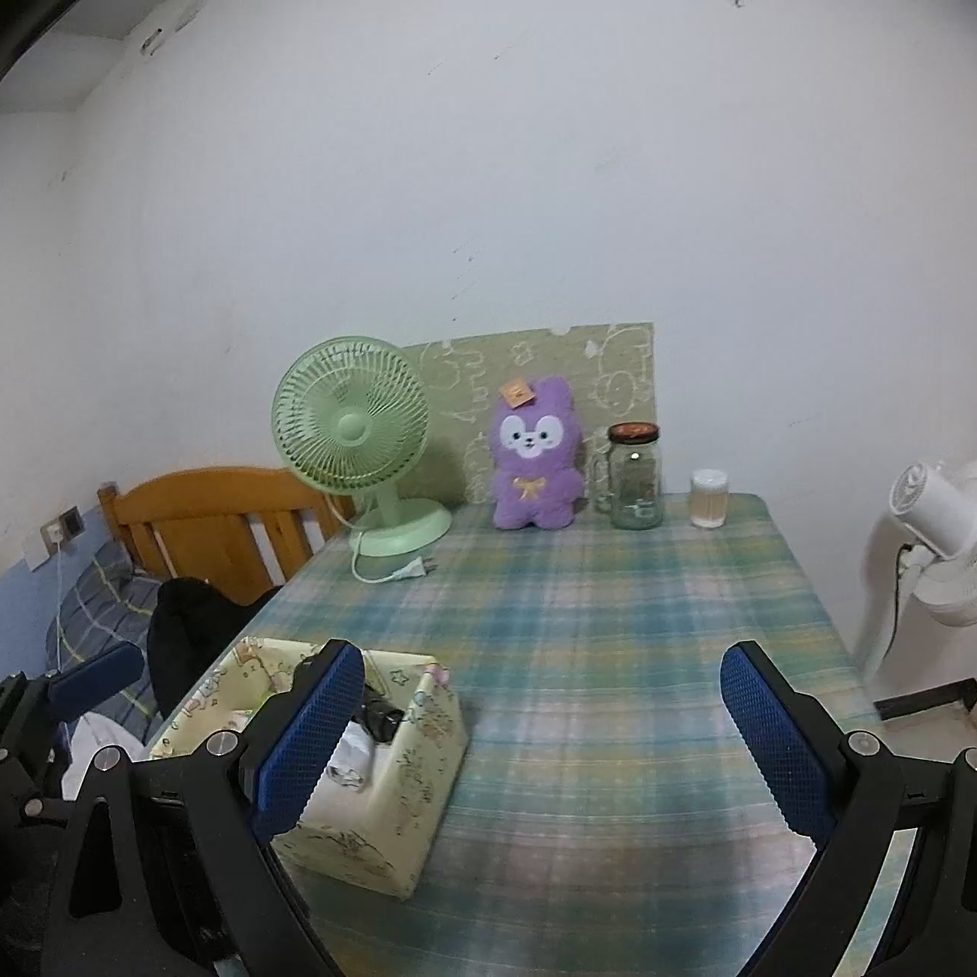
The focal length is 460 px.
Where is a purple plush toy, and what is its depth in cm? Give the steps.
Position in the image: (534, 439)
Edges: (531, 382), (540, 527)
Span in pixels = √((540 - 531)² + (527 - 382)²) = 145 px
True span ≈ 21.6 cm
Distance from the camera = focal length × true span / span in pixels = 460 × 21.6 / 145 = 68.5 cm
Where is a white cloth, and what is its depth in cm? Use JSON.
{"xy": [350, 764], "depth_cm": 25.1}
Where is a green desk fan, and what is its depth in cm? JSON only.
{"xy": [350, 405], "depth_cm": 53.3}
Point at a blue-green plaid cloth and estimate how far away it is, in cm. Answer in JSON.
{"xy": [613, 833], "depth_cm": 26.0}
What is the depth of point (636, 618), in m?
0.47
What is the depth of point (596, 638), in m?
0.45
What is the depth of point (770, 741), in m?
0.08
